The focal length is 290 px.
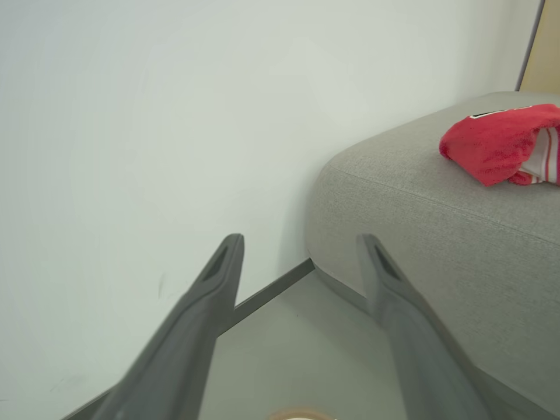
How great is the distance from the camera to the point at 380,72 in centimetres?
61.1

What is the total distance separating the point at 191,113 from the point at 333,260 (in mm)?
344

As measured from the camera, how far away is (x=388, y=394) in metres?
0.46

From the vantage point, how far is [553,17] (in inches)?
36.62

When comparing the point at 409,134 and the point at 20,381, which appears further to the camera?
the point at 409,134

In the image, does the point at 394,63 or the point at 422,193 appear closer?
the point at 422,193

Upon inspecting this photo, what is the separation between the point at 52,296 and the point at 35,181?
148mm

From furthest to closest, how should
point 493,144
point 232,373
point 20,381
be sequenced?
point 232,373 → point 20,381 → point 493,144

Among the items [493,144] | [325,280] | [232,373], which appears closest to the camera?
[493,144]

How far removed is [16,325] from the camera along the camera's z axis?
0.34 metres

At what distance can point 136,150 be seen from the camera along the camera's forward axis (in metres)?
0.36

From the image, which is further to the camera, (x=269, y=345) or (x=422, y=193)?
(x=269, y=345)

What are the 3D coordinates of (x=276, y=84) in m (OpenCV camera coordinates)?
(-0.005, -0.201, 0.453)

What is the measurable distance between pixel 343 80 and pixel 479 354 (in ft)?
1.69

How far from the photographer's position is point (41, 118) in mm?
287

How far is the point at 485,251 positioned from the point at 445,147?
6.02 inches

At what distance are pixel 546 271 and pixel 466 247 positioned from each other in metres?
0.09

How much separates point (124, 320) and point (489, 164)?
0.55 metres

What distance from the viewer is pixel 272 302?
64.1 centimetres

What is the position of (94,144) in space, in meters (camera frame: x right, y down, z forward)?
(-0.206, -0.073, 0.328)

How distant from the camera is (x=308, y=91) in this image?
0.51 m

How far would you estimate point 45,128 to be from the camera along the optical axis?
29.2 cm

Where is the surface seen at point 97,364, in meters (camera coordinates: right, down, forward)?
(-0.271, 0.231, 0.440)
